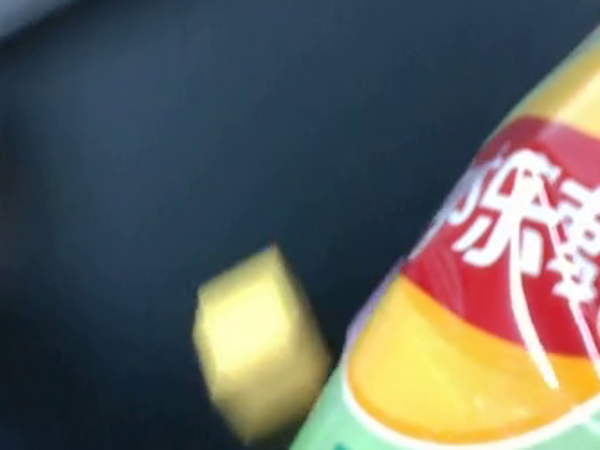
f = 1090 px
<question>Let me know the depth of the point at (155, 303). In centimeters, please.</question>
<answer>46.4 centimeters.</answer>
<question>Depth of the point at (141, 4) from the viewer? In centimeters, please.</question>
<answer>56.7 centimeters.</answer>
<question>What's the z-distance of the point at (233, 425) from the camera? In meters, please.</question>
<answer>0.417 meters.</answer>
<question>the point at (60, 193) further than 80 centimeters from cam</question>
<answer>Nope.</answer>
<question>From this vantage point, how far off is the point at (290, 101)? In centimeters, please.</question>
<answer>49.2 centimeters.</answer>
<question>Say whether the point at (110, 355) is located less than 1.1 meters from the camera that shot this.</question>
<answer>Yep.</answer>
